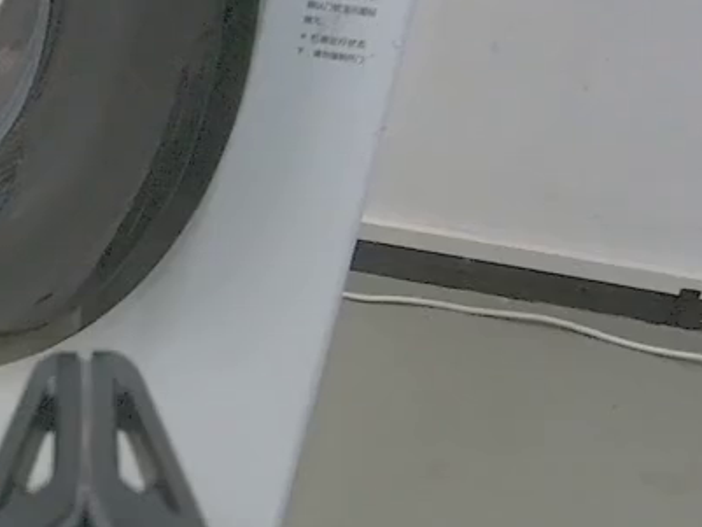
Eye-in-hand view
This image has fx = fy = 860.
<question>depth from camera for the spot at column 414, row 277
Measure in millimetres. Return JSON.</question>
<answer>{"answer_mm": 1089}</answer>
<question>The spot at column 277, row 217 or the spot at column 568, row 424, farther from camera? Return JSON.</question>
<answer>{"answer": "spot at column 568, row 424"}</answer>
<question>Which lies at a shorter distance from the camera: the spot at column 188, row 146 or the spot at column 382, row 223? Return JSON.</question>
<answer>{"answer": "spot at column 188, row 146"}</answer>
